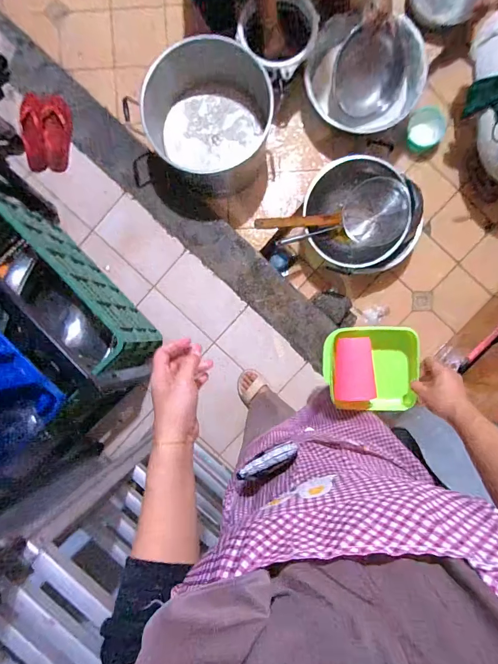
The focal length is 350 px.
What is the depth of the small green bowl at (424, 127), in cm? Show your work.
Edge pixels: (426, 106), (426, 153)
Physical size ~ 18.9 cm
Apparent size = 153 - 106 = 47 px
Distance = focal length * physical size / apparent size = 350 * 18.9 / 47 = 140.7 cm
